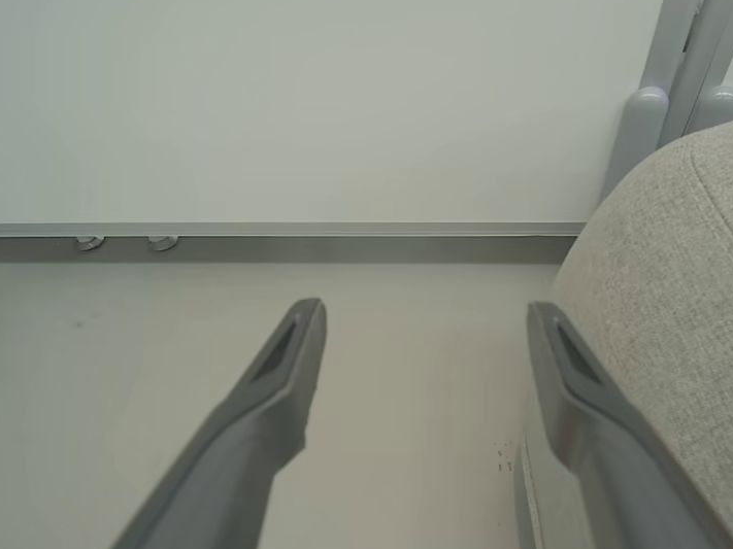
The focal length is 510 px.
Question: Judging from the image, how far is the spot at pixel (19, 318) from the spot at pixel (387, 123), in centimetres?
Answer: Roughly 53.1 centimetres

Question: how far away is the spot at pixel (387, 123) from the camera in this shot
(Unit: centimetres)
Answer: Roughly 52.4 centimetres

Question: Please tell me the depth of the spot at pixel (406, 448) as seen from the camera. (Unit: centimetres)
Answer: Roughly 48.3 centimetres

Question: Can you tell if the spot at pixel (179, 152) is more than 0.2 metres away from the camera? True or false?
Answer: True

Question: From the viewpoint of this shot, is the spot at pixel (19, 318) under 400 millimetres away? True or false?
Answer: False

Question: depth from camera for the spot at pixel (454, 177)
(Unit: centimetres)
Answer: Roughly 55.6 centimetres

